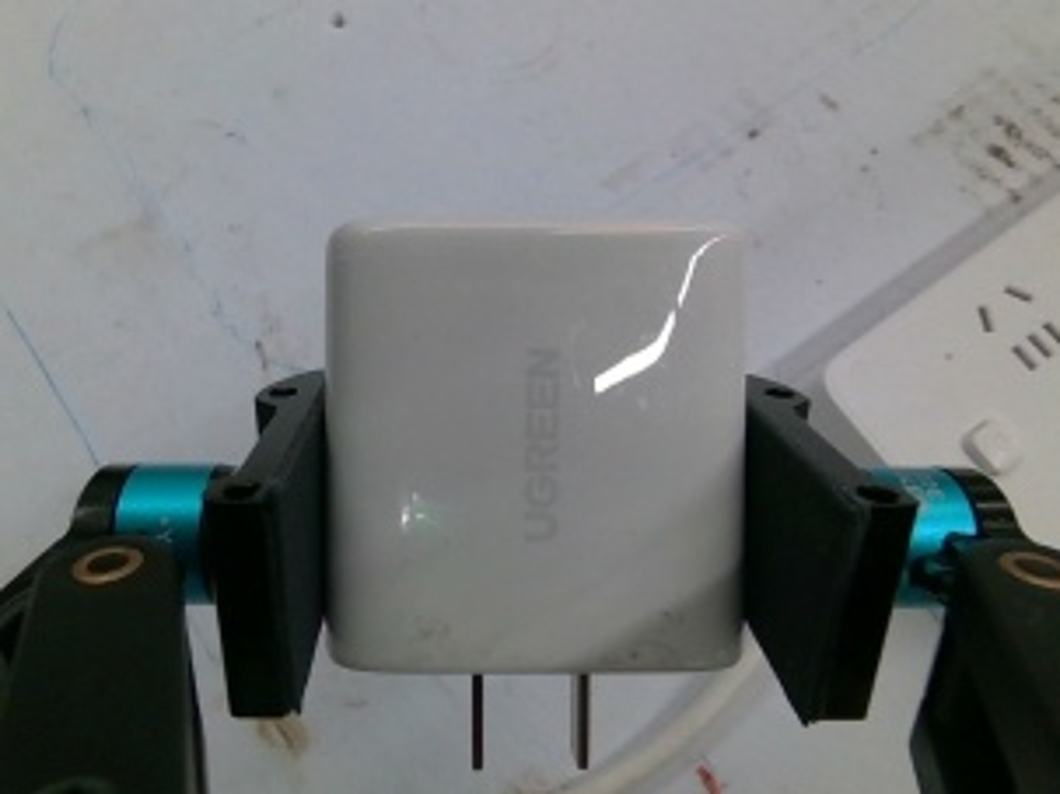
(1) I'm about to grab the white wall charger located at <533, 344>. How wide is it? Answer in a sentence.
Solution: It's about 49 millimeters across.
